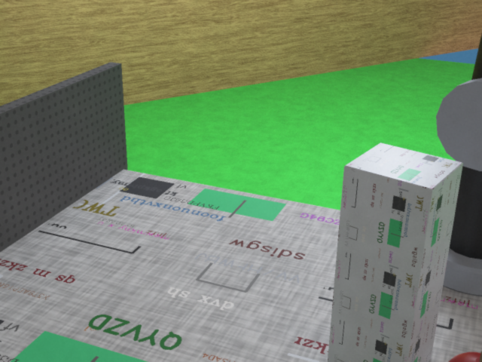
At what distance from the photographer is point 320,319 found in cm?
70.8

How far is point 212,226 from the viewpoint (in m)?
0.896

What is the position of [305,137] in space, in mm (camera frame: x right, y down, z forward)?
(318, -214, 3275)

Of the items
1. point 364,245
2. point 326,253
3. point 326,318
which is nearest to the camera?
point 364,245

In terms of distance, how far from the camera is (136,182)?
3.358 feet

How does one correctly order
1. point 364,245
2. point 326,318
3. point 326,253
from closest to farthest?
point 364,245 < point 326,318 < point 326,253

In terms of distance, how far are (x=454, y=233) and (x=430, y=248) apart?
0.774 ft

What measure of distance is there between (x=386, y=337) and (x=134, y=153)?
255.1 cm

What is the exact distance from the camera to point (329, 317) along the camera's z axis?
71.1cm

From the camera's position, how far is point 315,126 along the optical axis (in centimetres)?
343.1

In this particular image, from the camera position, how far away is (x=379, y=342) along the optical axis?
0.594 metres

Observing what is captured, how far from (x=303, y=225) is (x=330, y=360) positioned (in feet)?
0.944

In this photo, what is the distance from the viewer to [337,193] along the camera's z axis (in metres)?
2.685

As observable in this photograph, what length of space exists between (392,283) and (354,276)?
0.036 m

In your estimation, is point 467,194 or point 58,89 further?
point 58,89

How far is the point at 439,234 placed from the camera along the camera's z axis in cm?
56.3

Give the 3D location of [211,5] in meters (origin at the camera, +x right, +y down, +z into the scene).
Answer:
(-0.170, -0.999, 3.780)

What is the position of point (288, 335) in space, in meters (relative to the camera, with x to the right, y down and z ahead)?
(0.048, 0.159, 0.681)

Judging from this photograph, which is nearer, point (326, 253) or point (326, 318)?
point (326, 318)

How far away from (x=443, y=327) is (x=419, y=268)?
0.186 m

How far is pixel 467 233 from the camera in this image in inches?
29.72

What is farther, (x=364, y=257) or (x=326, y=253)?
(x=326, y=253)

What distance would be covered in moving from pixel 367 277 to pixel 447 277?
0.221m
